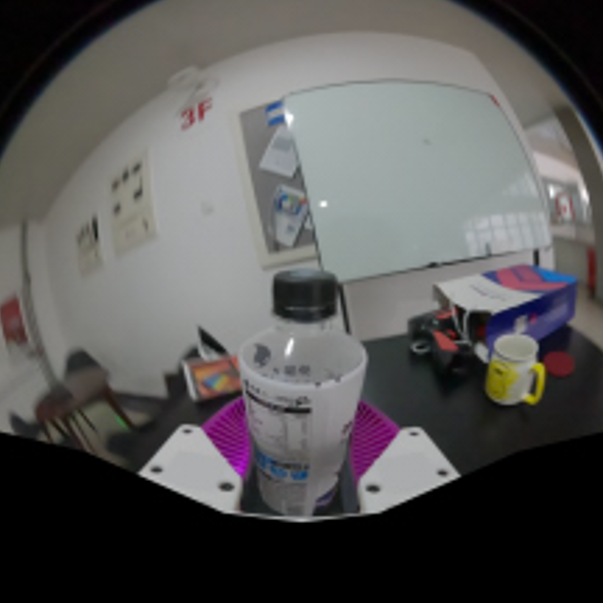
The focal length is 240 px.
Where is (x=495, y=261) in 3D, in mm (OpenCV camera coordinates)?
(1168, -243, 1100)

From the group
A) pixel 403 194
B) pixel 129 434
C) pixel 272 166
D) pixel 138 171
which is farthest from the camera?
pixel 138 171

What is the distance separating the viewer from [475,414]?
0.257 m

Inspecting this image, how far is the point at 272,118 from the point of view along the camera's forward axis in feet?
3.670

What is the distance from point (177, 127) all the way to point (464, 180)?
177.7 centimetres

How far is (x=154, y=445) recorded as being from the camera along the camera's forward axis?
327mm

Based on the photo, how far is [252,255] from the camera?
1.376 metres

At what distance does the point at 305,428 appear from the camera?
0.094 metres

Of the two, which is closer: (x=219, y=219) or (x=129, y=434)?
(x=129, y=434)

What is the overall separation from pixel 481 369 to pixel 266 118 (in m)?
1.529

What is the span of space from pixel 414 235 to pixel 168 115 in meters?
1.851

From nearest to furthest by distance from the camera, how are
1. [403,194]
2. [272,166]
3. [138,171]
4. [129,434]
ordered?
1. [129,434]
2. [403,194]
3. [272,166]
4. [138,171]

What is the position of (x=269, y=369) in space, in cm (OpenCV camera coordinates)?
(-1.3, 2.7, 9.3)

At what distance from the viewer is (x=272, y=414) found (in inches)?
3.71

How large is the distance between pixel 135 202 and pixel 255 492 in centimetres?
193.5

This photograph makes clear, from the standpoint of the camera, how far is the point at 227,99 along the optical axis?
111.6cm

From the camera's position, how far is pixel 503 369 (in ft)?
0.786

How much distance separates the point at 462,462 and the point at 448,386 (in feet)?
0.562

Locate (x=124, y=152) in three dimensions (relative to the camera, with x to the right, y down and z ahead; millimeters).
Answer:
(-1496, -1257, 1307)

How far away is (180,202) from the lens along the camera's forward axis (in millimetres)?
1353

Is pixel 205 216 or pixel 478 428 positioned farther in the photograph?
pixel 205 216

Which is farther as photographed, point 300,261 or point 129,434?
point 300,261

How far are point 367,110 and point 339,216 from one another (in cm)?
52.1
